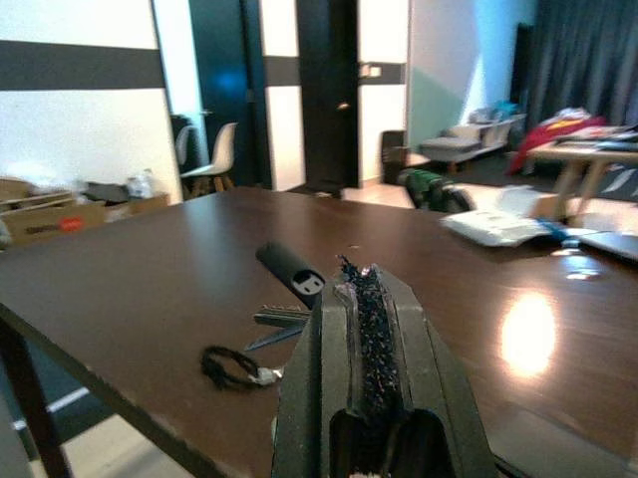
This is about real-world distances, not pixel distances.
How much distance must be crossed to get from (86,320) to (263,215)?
1.573ft

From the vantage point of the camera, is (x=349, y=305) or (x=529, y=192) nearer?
(x=349, y=305)

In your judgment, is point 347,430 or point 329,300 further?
point 329,300

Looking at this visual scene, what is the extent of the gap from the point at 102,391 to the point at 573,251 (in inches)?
24.28

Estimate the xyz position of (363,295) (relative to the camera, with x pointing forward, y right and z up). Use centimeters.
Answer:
(9.3, 1.0, -1.4)

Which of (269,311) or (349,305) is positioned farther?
(269,311)

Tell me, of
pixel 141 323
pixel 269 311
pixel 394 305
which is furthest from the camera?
pixel 141 323

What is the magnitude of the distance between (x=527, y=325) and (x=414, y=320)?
38.1cm

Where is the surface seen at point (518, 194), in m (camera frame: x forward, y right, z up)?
(0.666, 0.330, 0.064)

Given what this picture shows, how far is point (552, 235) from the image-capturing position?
608mm

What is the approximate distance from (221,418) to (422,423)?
276 millimetres

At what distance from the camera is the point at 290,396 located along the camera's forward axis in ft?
0.233

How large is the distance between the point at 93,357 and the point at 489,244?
531 millimetres

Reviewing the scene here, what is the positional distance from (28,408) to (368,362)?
0.960 meters

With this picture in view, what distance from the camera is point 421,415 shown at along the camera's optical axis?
69 millimetres

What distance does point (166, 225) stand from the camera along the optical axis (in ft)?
2.912

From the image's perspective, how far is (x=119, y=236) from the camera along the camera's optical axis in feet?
2.762

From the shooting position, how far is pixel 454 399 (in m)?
0.071

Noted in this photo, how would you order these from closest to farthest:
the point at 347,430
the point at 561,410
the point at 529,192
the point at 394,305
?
1. the point at 347,430
2. the point at 394,305
3. the point at 561,410
4. the point at 529,192

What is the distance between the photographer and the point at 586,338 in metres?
0.376

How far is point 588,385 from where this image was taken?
312 millimetres

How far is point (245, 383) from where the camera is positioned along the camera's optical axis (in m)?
0.341

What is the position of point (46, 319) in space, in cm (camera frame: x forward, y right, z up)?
(48.6, -33.0, -10.4)
